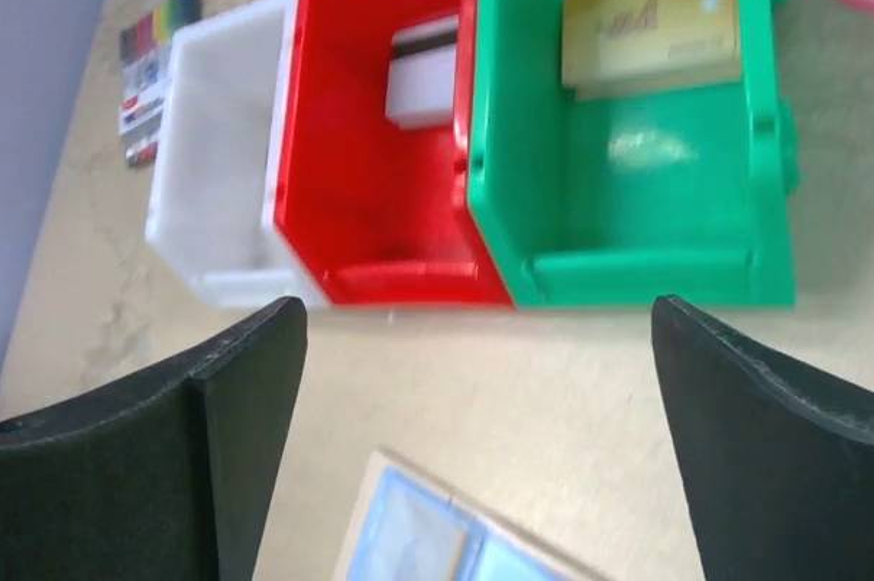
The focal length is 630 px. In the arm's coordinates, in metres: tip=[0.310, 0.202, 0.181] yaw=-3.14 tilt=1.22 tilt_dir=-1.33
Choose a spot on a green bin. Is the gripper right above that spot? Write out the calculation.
Green bin: pixel (641, 279)
Where the gripper would land: (674, 355)
Offset right in the image: about 0.001 m
Offset up in the image: about 0.028 m
Image right, in the arm's axes = (cos(yaw), sin(yaw)) = (cos(-3.14), sin(-3.14)) = (-1.000, -0.002)
Image up, in the arm's axes = (-sin(yaw), cos(yaw)) = (0.002, -1.000)
Move = offset right * image right + offset up * image up = 0.001 * (-1.000, -0.002) + 0.028 * (0.002, -1.000) = (-0.001, -0.028) m
New position = tip + move = (0.310, 0.202) + (-0.001, -0.028) = (0.309, 0.174) m
Distance to move = sqrt((-0.001)^2 + (-0.028)^2) = 0.028 m
Lined up (within 0.02 m)? 0.028 >= 0.02, so no
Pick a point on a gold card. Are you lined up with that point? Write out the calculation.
Gold card: pixel (651, 25)
Where the gripper would land: (674, 355)
Offset right in the image: about 0.007 m, after correcting for the viewing angle (in raw pixels, the point is left of the landing spot)
Offset up in the image: about 0.156 m
Image right, in the arm's axes = (cos(yaw), sin(yaw)) = (cos(-3.14), sin(-3.14)) = (-1.000, -0.002)
Image up, in the arm's axes = (-sin(yaw), cos(yaw)) = (0.002, -1.000)
Move = offset right * image right + offset up * image up = 0.007 * (-1.000, -0.002) + 0.156 * (0.002, -1.000) = (-0.007, -0.156) m
New position = tip + move = (0.310, 0.202) + (-0.007, -0.156) = (0.303, 0.046) m
Distance to move = sqrt((-0.007)^2 + (-0.156)^2) = 0.156 m
Lined up (within 0.02 m)? 0.156 >= 0.02, so no
